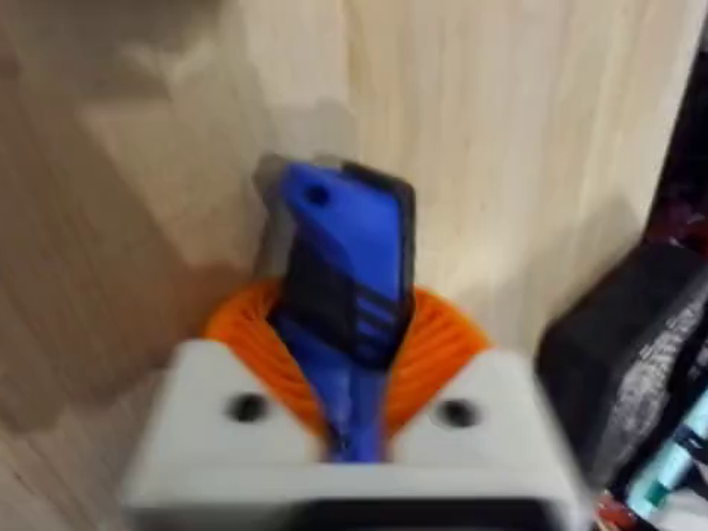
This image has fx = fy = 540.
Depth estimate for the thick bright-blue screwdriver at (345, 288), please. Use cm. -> 17.0 cm
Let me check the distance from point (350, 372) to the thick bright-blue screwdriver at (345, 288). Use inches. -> 1.1 in
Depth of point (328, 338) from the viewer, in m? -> 0.173 m
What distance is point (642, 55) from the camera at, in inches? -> 12.8 in
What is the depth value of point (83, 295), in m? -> 0.148 m
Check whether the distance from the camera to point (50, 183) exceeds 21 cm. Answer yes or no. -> no
